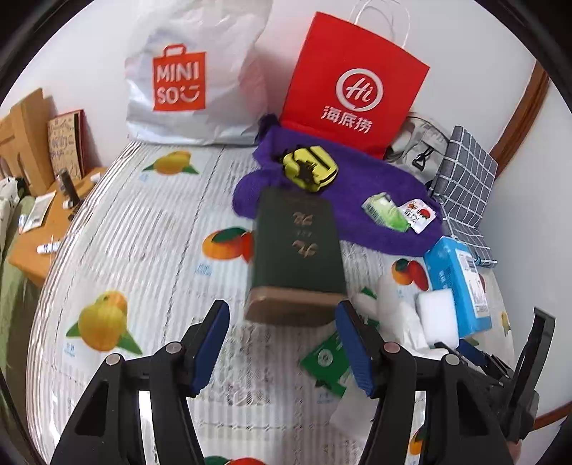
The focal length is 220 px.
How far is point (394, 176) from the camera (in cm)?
40.3
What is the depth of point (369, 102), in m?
0.305
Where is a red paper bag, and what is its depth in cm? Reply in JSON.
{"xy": [354, 82], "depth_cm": 27.8}
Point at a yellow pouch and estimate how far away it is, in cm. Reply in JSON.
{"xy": [310, 170], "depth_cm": 28.8}
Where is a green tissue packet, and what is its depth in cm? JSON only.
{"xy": [386, 211], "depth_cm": 30.7}
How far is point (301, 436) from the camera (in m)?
0.142
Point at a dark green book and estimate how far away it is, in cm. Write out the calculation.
Location: (295, 250)
Opposite edges: (254, 253), (342, 262)
Apparent span = √((342 − 254)² + (262 − 253)²) = 88 px
Actual span ≈ 7.5 cm
Distance from the camera = focal length × actual span / apparent span = 220 × 7.5 / 88 = 18.8 cm
